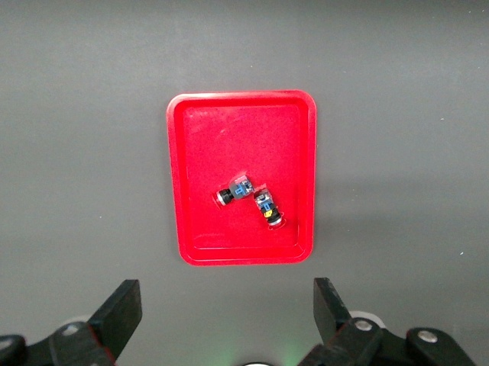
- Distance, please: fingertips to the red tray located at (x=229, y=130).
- Around 42.4 cm to the red tray located at (x=229, y=130).
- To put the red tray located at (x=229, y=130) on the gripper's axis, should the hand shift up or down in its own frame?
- In gripper coordinates, the vertical direction toward the red tray located at (x=229, y=130) is up.
